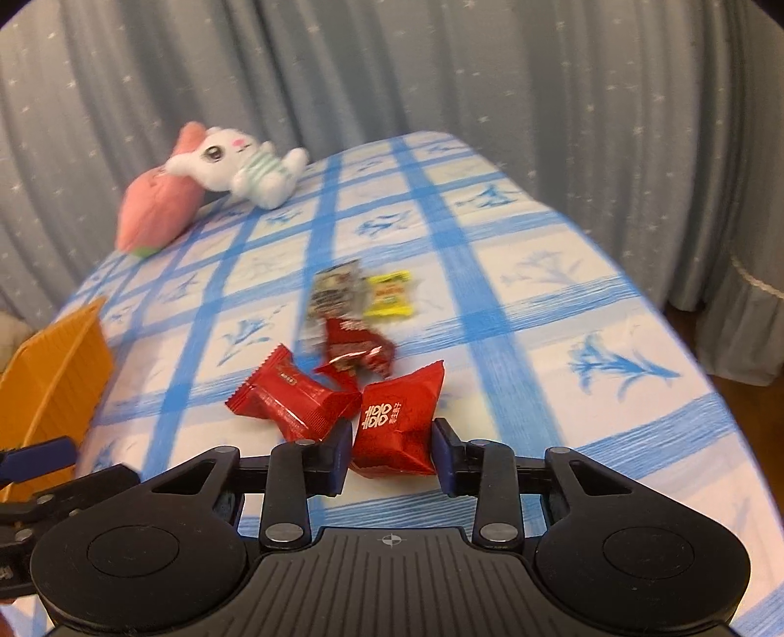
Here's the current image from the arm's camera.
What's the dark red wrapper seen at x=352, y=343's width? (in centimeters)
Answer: about 2.5 cm
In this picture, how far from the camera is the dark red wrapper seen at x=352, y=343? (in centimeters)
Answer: about 20.5 cm
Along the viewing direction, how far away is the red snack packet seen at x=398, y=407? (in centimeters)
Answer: about 14.4 cm
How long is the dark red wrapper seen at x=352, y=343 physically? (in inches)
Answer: about 1.6 in
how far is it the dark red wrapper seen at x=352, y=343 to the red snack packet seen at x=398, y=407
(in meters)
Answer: about 0.070 m
